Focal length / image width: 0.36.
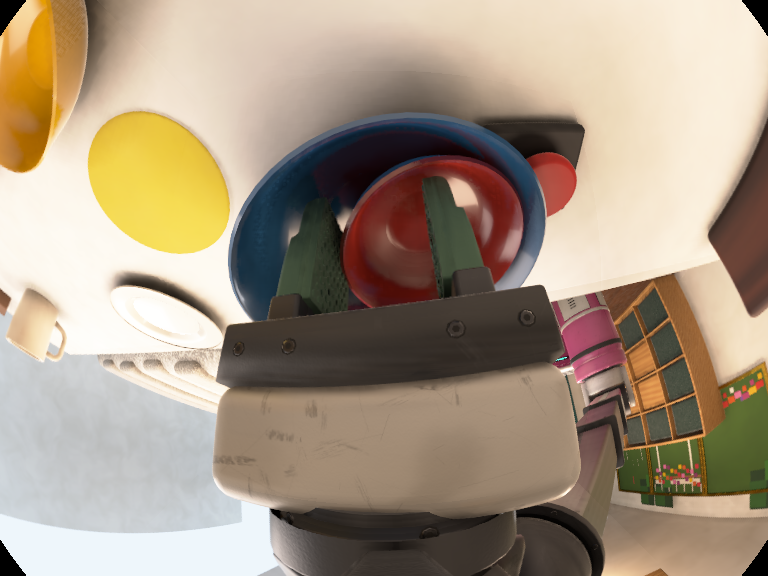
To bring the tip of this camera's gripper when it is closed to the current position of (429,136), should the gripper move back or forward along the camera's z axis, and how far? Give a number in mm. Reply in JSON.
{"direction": "back", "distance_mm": 20}

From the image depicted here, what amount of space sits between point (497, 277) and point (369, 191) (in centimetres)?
8.8

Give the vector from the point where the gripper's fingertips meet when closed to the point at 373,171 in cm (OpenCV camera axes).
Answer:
(-0.4, -2.5, 0.3)

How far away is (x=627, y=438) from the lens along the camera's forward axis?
2135 millimetres

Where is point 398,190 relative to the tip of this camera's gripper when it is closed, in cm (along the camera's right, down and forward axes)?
(0.8, -1.4, 0.1)

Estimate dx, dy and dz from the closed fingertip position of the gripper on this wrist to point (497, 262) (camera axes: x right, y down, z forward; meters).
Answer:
(0.064, 0.019, 0.018)

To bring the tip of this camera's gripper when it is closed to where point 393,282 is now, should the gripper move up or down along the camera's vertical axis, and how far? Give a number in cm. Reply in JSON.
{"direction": "down", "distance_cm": 3.0}

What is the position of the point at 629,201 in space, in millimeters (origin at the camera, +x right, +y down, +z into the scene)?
(196, -69, 152)

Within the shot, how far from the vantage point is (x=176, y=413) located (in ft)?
11.133

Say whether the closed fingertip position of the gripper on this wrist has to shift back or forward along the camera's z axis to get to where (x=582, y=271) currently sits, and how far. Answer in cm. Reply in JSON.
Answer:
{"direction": "forward", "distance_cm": 10.3}

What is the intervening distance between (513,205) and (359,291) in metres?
0.085

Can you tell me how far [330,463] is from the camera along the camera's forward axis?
5.1 cm

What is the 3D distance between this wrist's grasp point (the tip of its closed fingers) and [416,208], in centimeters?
2.3

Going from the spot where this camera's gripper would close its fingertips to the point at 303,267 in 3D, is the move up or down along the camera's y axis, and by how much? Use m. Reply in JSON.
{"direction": "down", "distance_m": 0.026}

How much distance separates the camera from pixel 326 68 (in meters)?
0.091

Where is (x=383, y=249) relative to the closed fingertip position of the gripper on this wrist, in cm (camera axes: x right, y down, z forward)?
(0.1, 1.2, 2.3)

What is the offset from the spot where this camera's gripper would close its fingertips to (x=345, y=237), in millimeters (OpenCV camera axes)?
(-15, 13, -16)

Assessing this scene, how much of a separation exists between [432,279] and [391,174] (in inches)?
3.23

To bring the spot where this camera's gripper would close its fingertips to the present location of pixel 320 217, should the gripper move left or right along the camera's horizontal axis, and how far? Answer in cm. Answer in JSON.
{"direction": "left", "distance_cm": 2.5}

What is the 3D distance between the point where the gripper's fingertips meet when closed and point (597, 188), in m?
0.157
